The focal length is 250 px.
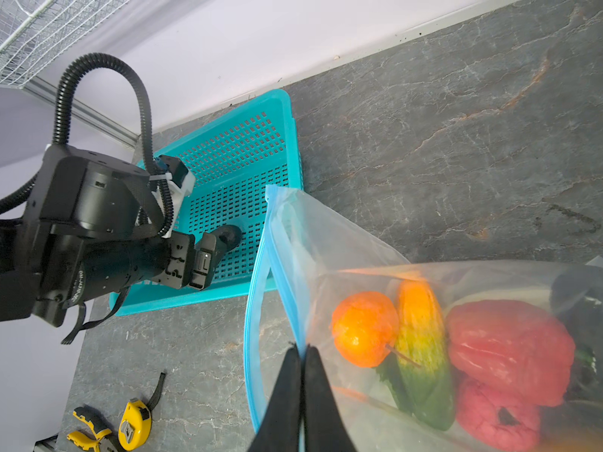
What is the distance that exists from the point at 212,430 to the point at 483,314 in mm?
397

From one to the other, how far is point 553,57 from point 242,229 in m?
0.483

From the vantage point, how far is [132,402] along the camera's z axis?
0.451m

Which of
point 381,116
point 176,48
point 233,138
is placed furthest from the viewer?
point 176,48

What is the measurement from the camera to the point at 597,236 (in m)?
0.249

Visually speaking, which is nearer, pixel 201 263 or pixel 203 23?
pixel 201 263

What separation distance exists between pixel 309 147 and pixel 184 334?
38.5 cm

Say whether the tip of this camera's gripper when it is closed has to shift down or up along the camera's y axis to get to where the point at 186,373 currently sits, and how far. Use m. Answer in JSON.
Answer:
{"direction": "down", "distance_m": 0.186}

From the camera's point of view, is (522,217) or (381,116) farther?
(381,116)

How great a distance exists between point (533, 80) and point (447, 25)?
15.3 centimetres

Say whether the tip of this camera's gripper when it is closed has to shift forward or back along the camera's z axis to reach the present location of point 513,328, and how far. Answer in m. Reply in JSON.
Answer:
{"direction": "forward", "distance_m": 0.099}

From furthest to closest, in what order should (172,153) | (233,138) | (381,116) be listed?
(172,153)
(233,138)
(381,116)

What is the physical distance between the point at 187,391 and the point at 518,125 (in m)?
0.594

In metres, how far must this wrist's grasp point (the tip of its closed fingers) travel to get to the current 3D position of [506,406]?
0.198

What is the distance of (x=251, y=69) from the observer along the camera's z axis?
520 millimetres

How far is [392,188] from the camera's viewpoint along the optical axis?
35.3 cm

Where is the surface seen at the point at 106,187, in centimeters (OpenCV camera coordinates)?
(-15.6, -2.9, 20.1)

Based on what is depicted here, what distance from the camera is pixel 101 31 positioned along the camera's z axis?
0.467 meters

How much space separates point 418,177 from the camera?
341 millimetres

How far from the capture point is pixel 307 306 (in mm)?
92

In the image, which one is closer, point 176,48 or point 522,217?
point 522,217

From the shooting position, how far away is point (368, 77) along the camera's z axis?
41.8 cm

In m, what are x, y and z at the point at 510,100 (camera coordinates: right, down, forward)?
(0.262, -0.148, 0.313)

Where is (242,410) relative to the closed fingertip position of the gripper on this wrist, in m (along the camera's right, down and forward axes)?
(-0.084, 0.201, 0.277)

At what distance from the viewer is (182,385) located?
1.421 feet

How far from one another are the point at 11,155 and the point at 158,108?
318mm

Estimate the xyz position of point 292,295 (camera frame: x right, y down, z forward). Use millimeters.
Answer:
(-3, 24, 93)
